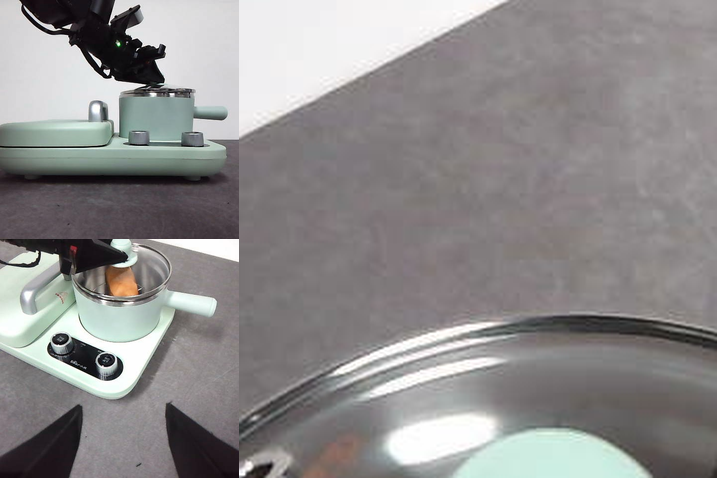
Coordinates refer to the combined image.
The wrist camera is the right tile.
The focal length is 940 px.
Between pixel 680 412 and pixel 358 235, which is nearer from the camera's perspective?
pixel 680 412

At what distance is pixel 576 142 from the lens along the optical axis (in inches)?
21.41

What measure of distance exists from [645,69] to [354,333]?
0.287m

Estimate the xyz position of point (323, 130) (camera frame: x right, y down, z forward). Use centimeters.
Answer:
(-9.0, -6.3, 57.3)

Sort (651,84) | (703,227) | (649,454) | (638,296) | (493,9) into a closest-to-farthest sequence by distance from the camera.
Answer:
(649,454), (638,296), (703,227), (651,84), (493,9)

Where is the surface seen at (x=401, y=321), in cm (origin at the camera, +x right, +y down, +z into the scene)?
(-3.4, 3.7, 42.9)

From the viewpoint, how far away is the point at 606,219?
1.581 ft

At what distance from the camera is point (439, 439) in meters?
0.189

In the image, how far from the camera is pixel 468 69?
0.623m

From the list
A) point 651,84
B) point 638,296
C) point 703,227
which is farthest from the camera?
point 651,84

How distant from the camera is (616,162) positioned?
0.523 metres

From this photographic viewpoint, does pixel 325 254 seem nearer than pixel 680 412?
No

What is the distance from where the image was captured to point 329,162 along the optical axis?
54.2cm

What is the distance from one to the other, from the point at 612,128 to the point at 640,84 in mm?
56

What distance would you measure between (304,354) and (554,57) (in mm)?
300

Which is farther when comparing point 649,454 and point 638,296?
point 638,296

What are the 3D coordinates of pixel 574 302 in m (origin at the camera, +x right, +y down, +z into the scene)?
(0.044, 0.029, 0.431)

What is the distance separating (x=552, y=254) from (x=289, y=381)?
0.140 m

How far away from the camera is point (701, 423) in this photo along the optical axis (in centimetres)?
18.2

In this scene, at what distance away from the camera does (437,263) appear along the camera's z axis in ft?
1.518

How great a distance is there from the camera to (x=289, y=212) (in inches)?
19.86

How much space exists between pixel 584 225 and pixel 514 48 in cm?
20.2

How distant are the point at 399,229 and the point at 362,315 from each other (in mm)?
67
